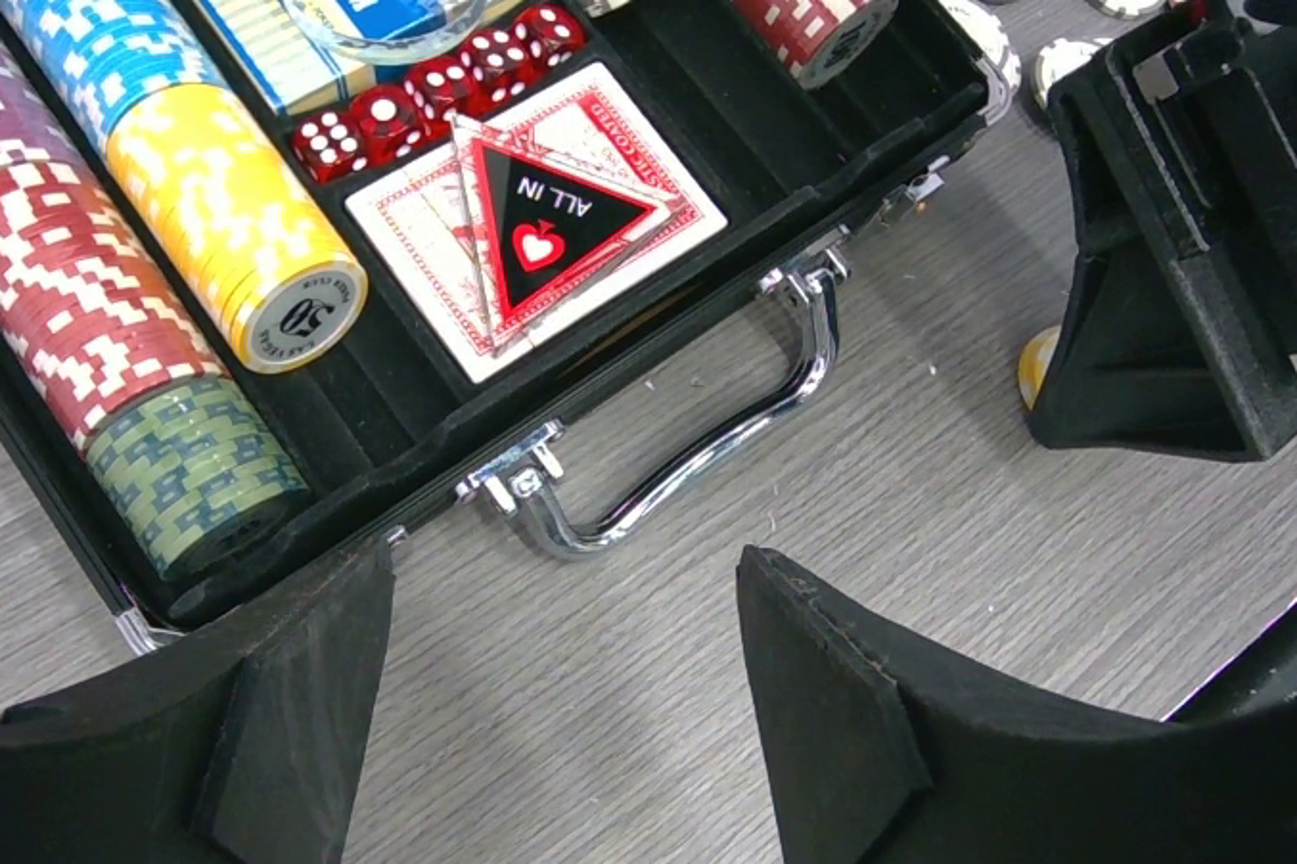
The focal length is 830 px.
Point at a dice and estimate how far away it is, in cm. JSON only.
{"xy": [387, 115], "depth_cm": 23.5}
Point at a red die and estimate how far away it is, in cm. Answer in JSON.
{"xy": [330, 144], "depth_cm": 22.9}
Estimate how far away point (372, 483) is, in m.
0.20
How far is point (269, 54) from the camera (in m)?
0.23
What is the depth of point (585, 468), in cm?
24.6
